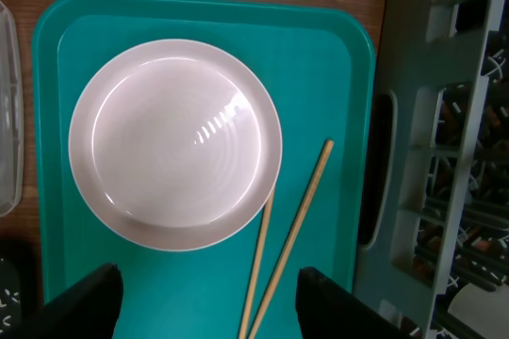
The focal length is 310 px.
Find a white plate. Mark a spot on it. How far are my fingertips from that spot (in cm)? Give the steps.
Where the fingertips would meet: pixel (206, 278), depth ≈ 9.5 cm
White plate: pixel (176, 140), depth ≈ 28.3 cm
Forward = object depth − fingertip depth = 28.3 − 9.5 = 18.8 cm
Right of the fingertips ≈ -2.9 cm
Down from the fingertips ≈ -6.1 cm
Total distance = √(forward² + right² + down²) = √(18.8² + (-2.9)² + (-6.1)²) = 20.0 cm
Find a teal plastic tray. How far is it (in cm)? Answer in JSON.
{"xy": [304, 47], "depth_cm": 28.8}
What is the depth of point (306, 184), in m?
0.307
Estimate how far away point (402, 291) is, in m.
0.258
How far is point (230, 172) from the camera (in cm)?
29.2
